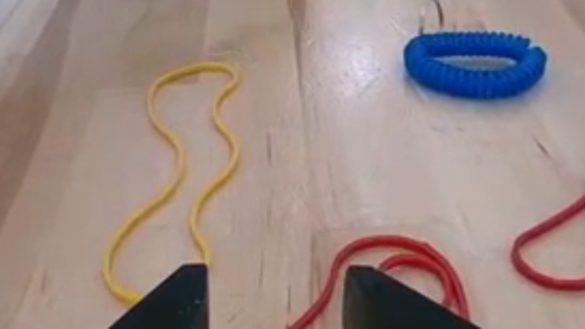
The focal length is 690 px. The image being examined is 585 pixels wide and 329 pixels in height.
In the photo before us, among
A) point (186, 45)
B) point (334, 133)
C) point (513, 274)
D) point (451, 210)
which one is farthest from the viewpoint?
point (186, 45)

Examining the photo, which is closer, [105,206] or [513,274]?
[513,274]

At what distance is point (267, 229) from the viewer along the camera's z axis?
0.768 feet

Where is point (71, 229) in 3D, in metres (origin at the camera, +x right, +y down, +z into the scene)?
(-0.078, 0.023, 0.237)

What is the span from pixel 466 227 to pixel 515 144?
2.08 inches

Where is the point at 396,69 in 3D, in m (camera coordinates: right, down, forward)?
(0.045, -0.042, 0.319)

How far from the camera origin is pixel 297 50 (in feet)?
1.115

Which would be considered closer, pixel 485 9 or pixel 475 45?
pixel 475 45

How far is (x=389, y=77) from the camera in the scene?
0.314 m

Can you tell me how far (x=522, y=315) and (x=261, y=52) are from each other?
187 mm

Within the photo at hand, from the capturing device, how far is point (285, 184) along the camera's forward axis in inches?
10.00

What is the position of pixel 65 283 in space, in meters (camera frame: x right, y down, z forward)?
(-0.073, 0.038, 0.216)

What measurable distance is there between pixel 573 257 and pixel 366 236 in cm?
6.2

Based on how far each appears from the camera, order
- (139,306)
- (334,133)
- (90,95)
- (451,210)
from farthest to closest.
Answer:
(90,95) → (334,133) → (451,210) → (139,306)

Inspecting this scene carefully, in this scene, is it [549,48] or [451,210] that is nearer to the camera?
[451,210]

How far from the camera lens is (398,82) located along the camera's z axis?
310 mm

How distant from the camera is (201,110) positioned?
0.299 meters

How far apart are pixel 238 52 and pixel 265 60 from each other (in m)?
0.017

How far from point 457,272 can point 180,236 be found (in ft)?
0.295

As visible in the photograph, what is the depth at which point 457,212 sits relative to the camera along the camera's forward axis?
23.8 cm

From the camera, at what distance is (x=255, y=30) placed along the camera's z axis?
1.183 ft

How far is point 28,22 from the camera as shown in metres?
0.385

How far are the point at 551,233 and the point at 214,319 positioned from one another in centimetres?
11.0
